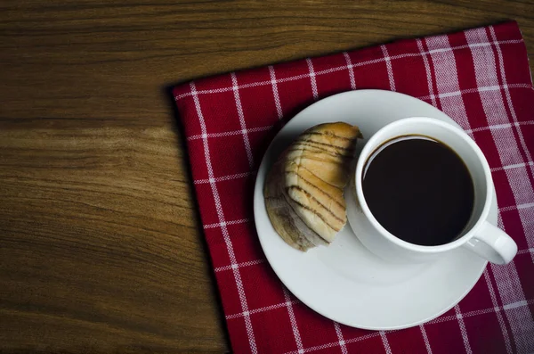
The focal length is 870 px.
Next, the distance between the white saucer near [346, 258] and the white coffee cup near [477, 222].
~0.102 metres.
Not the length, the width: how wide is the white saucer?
~0.157 metres.
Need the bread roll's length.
~0.079 metres.
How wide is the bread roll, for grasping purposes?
~0.047 metres.
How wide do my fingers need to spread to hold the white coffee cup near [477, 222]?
~0.086 metres.
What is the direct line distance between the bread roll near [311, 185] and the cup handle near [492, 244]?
~0.112 metres.
